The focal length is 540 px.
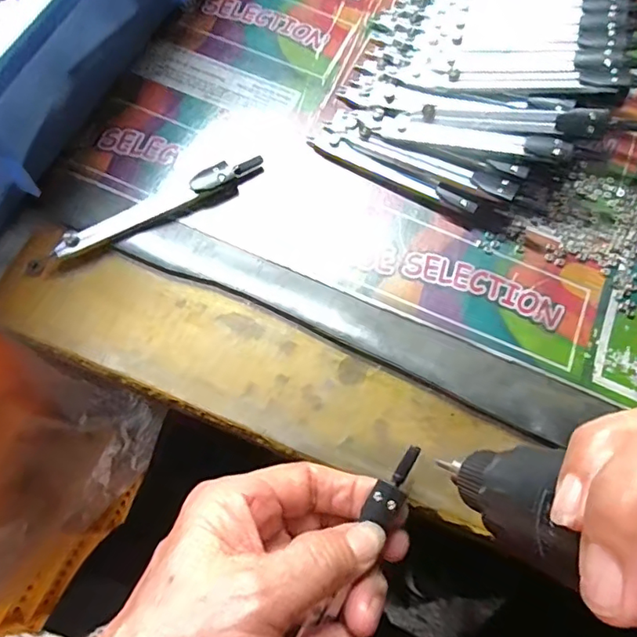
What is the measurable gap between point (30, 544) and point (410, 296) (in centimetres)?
48.1

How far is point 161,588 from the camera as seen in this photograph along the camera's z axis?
0.176 metres

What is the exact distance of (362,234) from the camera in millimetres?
278

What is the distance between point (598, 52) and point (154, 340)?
0.265 meters

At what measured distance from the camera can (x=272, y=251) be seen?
0.274 metres

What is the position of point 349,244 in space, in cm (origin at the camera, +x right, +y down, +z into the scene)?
(1.6, -3.8, 27.7)

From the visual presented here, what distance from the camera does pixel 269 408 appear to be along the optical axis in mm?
243

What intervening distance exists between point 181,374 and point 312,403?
2.44 inches

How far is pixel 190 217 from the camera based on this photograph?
0.919 feet

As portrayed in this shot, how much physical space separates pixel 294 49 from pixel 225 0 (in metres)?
0.056

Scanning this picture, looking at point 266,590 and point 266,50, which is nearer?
point 266,590

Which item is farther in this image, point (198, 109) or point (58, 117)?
point (198, 109)

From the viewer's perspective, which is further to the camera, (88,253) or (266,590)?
(88,253)

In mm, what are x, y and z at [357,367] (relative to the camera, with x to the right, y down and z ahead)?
(19, 23, 253)

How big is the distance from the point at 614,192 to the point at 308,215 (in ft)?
0.550

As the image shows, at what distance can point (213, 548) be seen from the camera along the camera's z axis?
0.185 m

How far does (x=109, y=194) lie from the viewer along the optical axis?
0.283m

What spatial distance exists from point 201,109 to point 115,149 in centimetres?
5.3

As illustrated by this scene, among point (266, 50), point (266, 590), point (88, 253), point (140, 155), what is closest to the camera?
point (266, 590)

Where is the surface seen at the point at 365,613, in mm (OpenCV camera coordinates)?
(17, 105, 190)

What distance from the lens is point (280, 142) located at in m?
0.297

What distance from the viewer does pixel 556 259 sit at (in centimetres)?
27.5

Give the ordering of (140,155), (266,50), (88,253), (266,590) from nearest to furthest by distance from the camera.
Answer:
(266,590) → (88,253) → (140,155) → (266,50)
